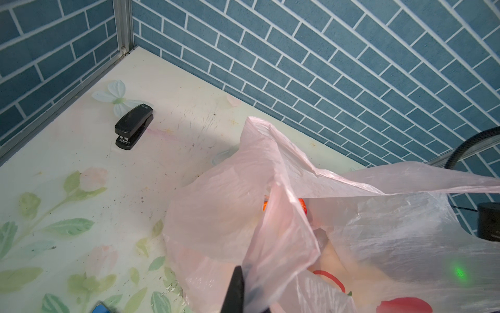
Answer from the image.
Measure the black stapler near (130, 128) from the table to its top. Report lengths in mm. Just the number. 47
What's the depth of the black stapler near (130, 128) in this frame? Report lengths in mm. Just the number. 341
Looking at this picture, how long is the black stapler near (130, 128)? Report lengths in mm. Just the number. 104
